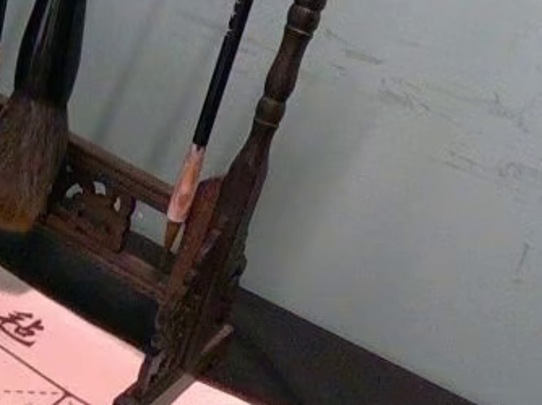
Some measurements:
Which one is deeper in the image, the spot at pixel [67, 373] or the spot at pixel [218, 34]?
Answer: the spot at pixel [218, 34]
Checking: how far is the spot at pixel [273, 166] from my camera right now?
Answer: 418 mm
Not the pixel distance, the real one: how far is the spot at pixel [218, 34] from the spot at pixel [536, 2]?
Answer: 191 mm
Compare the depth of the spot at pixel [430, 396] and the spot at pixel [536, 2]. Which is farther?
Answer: the spot at pixel [430, 396]
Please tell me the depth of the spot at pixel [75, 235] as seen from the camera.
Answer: 331 mm
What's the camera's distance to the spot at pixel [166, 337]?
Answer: 289 mm
